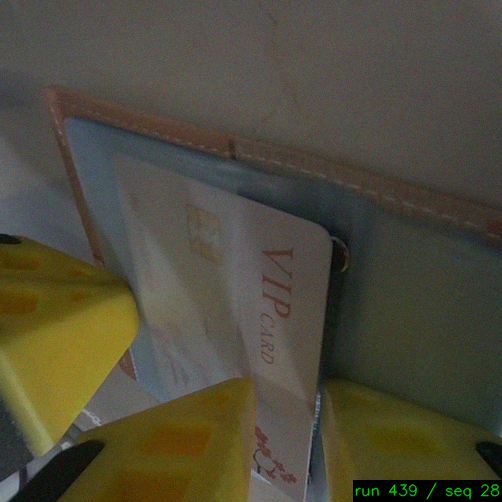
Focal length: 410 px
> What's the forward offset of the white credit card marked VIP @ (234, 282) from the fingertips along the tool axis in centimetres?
0.7 cm
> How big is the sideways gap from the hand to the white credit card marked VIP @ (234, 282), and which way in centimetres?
1.2 cm left
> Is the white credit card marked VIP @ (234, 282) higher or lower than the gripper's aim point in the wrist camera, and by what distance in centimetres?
2.6 cm up
